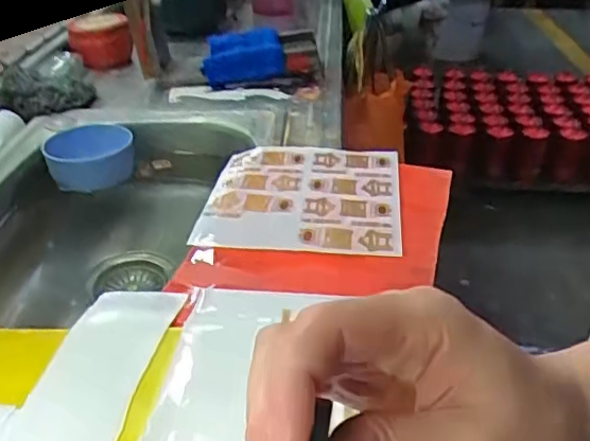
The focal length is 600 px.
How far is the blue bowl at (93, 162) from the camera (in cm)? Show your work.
Edges: (42, 153), (134, 153)
Real size ≈ 12.2 cm
Size in the image = 134 − 42 = 92 px
Distance = focal length × real size / size in the image = 600 × 12.2 / 92 = 79.6 cm
